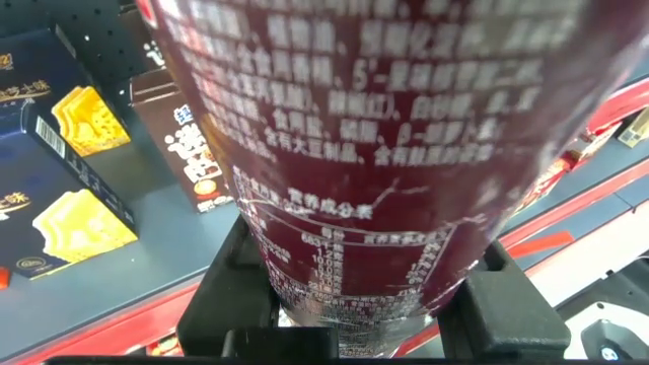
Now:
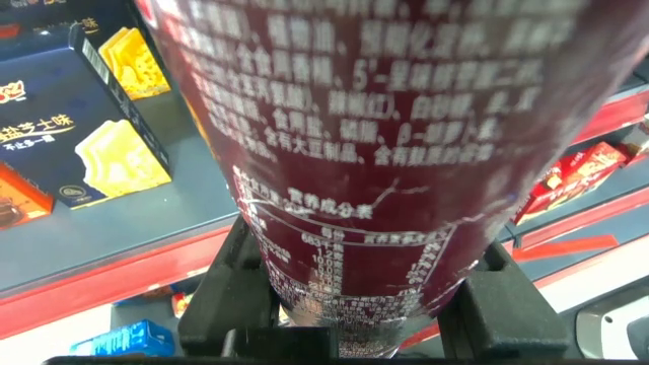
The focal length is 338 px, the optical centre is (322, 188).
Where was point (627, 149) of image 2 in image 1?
[570, 156]
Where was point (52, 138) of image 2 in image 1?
[6, 216]
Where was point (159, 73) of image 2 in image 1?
[118, 126]
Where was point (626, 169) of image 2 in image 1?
[572, 174]
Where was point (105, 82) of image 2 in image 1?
[62, 156]
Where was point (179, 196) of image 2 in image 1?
[148, 255]
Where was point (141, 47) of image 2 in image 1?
[97, 103]
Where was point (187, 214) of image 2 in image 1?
[156, 273]
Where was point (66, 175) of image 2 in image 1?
[23, 249]
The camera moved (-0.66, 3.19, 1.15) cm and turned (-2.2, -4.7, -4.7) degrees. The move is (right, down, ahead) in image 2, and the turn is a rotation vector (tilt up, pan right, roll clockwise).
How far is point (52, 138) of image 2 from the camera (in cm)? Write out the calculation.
In image 1: (6, 216)
Lens distortion: small
Without the rotation = (6, 216) rotated by (2.2, 4.7, 4.7) degrees = (54, 178)
Shift in y = 178 - 138 = 40 px
Pixels from centre = 178 - 188 = -10 px
Depth = (focal length * move down - pixels from centre * move ahead) / shift = (338 * 3.19 - (-10) * 1.15) / 40 = (1078.22 - (-11.5)) / 40 = 1089.72 / 40 = 27.2 cm
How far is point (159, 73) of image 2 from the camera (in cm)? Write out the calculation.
In image 1: (118, 126)
Lens distortion: small
Without the rotation = (118, 126) rotated by (2.2, 4.7, 4.7) degrees = (159, 101)
Shift in y = 101 - 73 = 28 px
Pixels from centre = 101 - 188 = -87 px
Depth = (focal length * move down - pixels from centre * move ahead) / shift = (338 * 3.19 - (-87) * 1.15) / 28 = (1078.22 - (-100.05)) / 28 = 1178.27 / 28 = 42.1 cm
